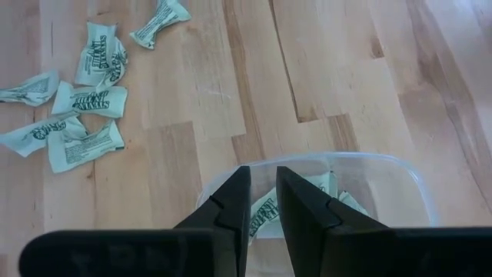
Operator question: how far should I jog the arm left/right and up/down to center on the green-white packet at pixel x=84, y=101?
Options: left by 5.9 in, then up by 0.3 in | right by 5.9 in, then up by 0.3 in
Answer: left by 5.9 in, then up by 0.3 in
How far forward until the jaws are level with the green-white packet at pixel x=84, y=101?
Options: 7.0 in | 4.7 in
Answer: 4.7 in
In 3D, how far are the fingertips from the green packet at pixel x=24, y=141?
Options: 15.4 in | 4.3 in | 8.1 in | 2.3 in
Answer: 8.1 in
